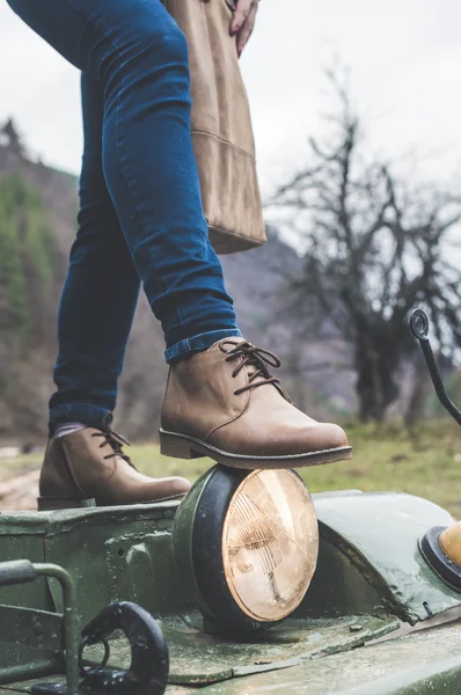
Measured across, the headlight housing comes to 0.20 m.
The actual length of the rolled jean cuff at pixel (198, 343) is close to 0.10 m.
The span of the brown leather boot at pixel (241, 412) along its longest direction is 0.26 m.
